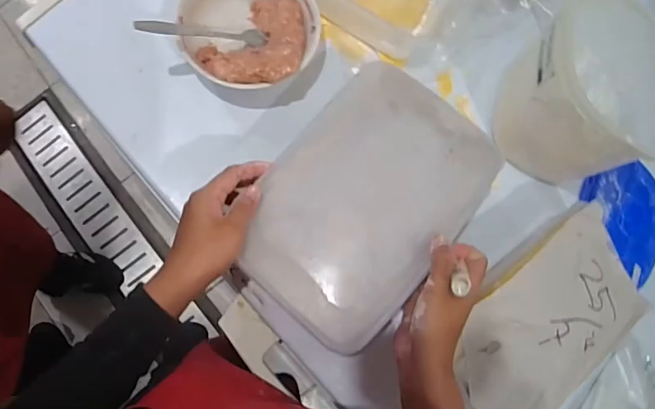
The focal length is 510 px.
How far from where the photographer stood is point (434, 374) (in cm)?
39.2

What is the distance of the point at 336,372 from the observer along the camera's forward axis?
1.616 ft

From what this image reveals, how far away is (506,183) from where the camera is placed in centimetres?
56.8

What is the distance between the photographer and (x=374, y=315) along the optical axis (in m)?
0.415

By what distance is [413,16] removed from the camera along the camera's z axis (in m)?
0.579

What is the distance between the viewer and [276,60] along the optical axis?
0.469 m

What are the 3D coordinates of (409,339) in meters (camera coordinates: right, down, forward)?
(0.072, 0.111, 0.412)

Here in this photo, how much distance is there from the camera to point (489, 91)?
0.589 m

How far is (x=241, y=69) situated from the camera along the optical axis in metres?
0.474

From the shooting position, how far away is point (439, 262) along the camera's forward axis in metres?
0.412
